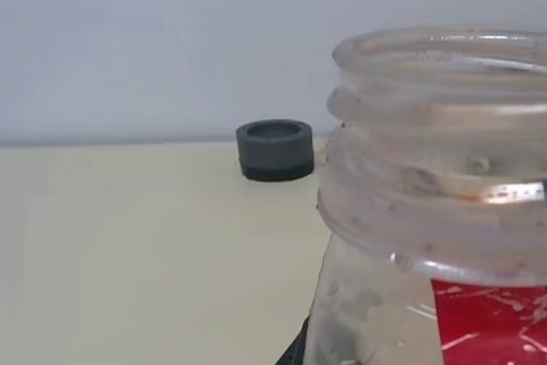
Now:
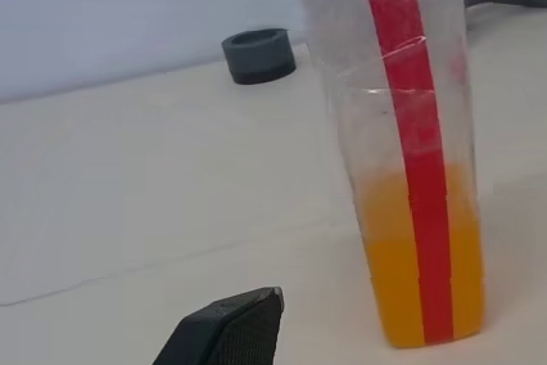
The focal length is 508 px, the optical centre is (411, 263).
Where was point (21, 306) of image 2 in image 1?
out of view
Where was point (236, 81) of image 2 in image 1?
[246, 175]
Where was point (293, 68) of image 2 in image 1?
[310, 170]
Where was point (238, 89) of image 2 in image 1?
[246, 184]
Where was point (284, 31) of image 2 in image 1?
[308, 129]
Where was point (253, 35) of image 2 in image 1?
[273, 126]
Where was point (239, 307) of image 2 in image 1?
on the gripper
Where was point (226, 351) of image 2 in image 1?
on the gripper
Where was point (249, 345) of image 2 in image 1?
on the gripper
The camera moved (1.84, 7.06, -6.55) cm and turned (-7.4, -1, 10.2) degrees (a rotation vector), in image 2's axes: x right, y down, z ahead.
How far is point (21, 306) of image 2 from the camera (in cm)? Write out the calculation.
Match in image 1: out of view, so can't triangulate
Estimated depth ~ 25.3 cm
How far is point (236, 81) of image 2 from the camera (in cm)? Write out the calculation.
Match in image 1: (246, 175)
Lens distortion: small
Corrected for the turn = (246, 175) rotated by (7.4, 1, -10.2) degrees = (232, 138)
Parallax in y = 138 - 81 = 57 px
Pixels from centre = 138 - 263 = -125 px
Depth = (focal length * move down - pixels from centre * move ahead) / parallax = (508 * 7.06 - (-125) * (-6.55)) / 57 = (3586.48 - 818.75) / 57 = 2767.73 / 57 = 48.6 cm
